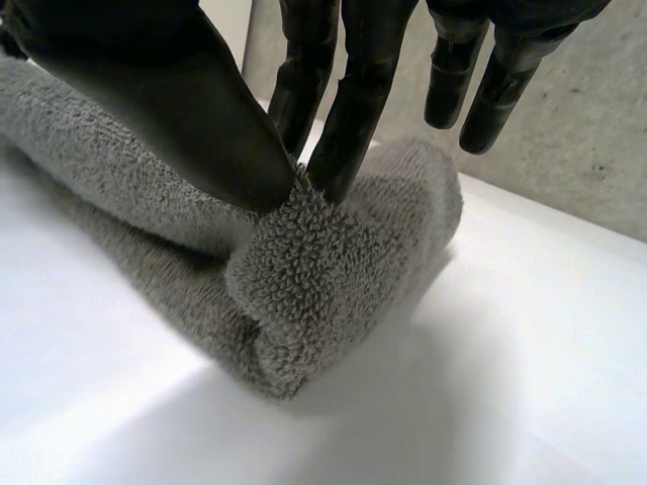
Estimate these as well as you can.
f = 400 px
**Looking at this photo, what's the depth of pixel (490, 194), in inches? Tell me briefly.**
About 23.8 in from the camera.

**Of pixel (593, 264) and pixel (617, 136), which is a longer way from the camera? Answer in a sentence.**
That would be pixel (617, 136).

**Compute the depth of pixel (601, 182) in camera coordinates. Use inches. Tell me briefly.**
Looks like 22.7 in.

